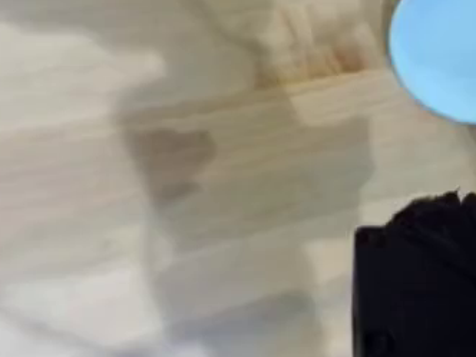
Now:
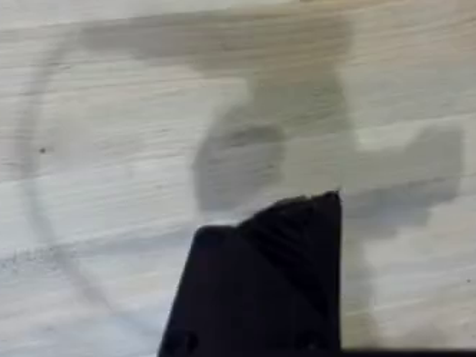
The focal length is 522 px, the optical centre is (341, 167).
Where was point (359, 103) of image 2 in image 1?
[324, 190]
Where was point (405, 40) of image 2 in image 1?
[369, 120]
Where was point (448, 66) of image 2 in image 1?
[413, 143]
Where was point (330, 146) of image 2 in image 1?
[295, 238]
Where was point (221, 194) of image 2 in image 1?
[179, 302]
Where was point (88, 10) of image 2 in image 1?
[8, 119]
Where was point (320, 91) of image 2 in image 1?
[282, 181]
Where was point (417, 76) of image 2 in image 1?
[383, 156]
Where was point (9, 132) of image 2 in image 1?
out of view
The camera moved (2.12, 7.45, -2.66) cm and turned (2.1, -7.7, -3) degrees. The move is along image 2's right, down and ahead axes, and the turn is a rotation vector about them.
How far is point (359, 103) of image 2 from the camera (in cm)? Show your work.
In image 1: (324, 190)
Lens distortion: small
Corrected for the turn = (324, 190) rotated by (-2.1, 7.7, 3) degrees = (393, 210)
Shift in y = 210 − 103 = 107 px
Pixels from centre = 210 − 167 = 43 px
Depth = (focal length × move down − pixels from centre × move ahead) / shift = (522 × 7.45 − 43 × (-2.66)) / 107 = (3888.9 − (-114.38)) / 107 = 4003.28 / 107 = 37.4 cm
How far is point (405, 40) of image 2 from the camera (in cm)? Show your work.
In image 1: (369, 120)
Lens distortion: small
Corrected for the turn = (369, 120) rotated by (-2.1, 7.7, 3) degrees = (442, 142)
Shift in y = 142 − 40 = 102 px
Pixels from centre = 142 − 167 = -25 px
Depth = (focal length × move down − pixels from centre × move ahead) / shift = (522 × 7.45 − (-25) × (-2.66)) / 102 = (3888.9 − 66.5) / 102 = 3822.4 / 102 = 37.5 cm
